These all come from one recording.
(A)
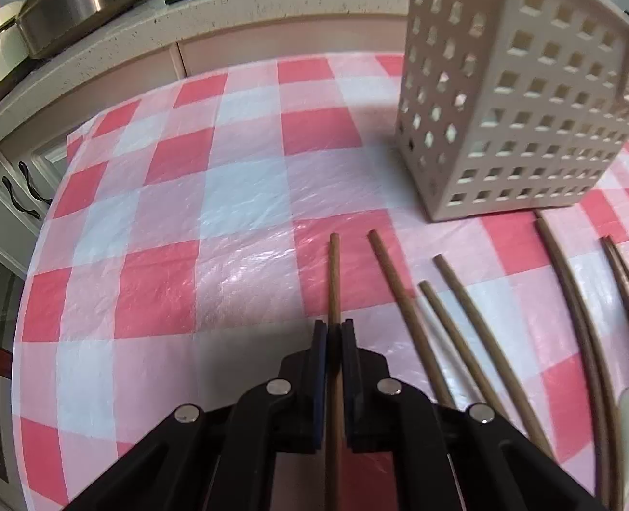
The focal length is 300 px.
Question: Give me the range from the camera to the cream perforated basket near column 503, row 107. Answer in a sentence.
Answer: The camera depth at the cream perforated basket near column 503, row 107 is 9 cm.

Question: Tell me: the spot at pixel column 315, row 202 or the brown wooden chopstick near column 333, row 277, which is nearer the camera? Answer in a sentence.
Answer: When the spot at pixel column 315, row 202 and the brown wooden chopstick near column 333, row 277 are compared by distance to the camera, the closer is the brown wooden chopstick near column 333, row 277.

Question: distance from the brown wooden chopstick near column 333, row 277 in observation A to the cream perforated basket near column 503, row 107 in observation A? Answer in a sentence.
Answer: The distance from the brown wooden chopstick near column 333, row 277 in observation A to the cream perforated basket near column 503, row 107 in observation A is 11 cm.

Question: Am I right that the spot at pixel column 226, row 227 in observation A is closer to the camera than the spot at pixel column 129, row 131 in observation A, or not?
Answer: Yes

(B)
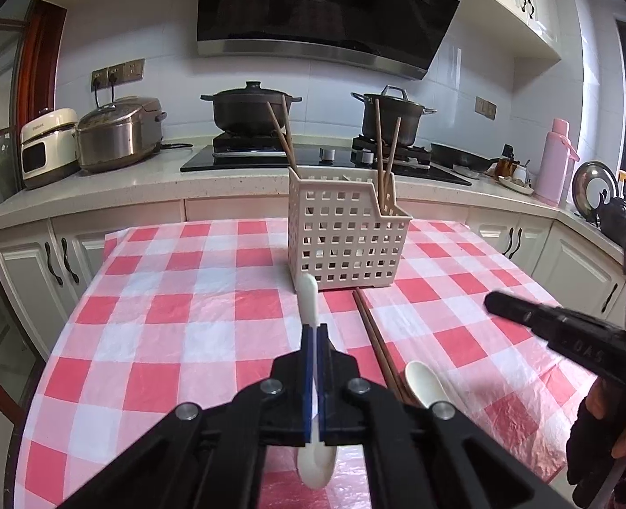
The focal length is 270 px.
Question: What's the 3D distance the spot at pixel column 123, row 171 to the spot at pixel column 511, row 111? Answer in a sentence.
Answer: From the spot at pixel column 123, row 171 to the spot at pixel column 511, row 111 it is 191 cm.

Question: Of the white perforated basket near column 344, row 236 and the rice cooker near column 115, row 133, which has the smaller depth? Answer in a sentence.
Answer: Depth-wise, of the white perforated basket near column 344, row 236 and the rice cooker near column 115, row 133, the nearer is the white perforated basket.

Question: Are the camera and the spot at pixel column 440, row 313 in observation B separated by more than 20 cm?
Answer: Yes

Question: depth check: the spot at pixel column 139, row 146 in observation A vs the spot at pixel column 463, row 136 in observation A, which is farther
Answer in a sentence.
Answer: Comparing the spot at pixel column 139, row 146 in observation A with the spot at pixel column 463, row 136 in observation A, the object at greater depth is the spot at pixel column 139, row 146 in observation A.

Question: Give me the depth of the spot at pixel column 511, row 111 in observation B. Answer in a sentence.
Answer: From the lens, the spot at pixel column 511, row 111 in observation B is about 115 cm away.

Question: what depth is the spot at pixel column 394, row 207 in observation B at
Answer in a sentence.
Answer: Measured from the camera, the spot at pixel column 394, row 207 in observation B is 37 cm away.

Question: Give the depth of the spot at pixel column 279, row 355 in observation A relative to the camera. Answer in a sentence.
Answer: Judging by eye, the spot at pixel column 279, row 355 in observation A is 13 cm from the camera.

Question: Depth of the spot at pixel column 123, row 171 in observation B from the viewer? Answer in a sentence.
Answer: The spot at pixel column 123, row 171 in observation B lies at roughly 58 cm from the camera.

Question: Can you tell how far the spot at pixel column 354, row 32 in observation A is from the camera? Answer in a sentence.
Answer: The camera sees the spot at pixel column 354, row 32 in observation A at a depth of 27 cm.

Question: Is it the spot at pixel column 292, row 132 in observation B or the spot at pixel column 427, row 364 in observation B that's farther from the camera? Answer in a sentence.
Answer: As for the spot at pixel column 292, row 132 in observation B and the spot at pixel column 427, row 364 in observation B, the farther away is the spot at pixel column 292, row 132 in observation B.

